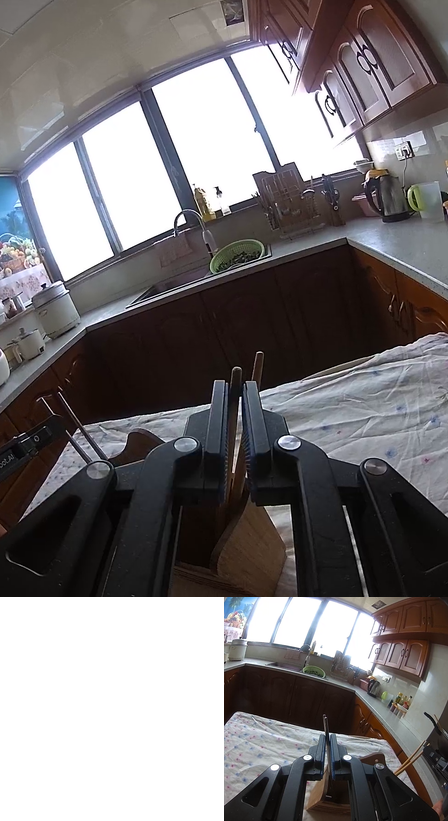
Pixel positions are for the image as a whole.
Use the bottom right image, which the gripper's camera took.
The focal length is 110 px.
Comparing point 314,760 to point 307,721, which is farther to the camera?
point 307,721

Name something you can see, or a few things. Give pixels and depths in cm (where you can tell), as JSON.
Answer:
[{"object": "wooden holder", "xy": [343, 792]}, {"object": "flowered cloth", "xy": [250, 747], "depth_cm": 22.7}]

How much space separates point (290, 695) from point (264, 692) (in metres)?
0.355

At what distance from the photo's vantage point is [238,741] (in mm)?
214

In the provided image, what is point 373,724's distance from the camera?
0.841 m

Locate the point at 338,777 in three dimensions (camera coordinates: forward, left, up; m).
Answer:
(0.067, -0.003, -0.051)

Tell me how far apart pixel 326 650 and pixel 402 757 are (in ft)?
6.008

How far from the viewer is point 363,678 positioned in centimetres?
176.6

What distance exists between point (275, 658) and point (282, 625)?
692 mm

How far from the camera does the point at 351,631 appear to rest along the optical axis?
1.560 m

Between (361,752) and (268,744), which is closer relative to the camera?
(268,744)

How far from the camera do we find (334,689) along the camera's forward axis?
1.231 m

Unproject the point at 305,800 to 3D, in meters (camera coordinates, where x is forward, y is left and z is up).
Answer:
(0.176, 0.066, -0.218)

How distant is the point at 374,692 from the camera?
139.6cm

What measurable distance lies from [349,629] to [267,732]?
204.9 centimetres

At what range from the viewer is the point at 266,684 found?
1036mm

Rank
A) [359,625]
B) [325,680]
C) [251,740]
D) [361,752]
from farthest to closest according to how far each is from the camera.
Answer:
1. [359,625]
2. [325,680]
3. [361,752]
4. [251,740]

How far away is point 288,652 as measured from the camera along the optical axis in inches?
54.45
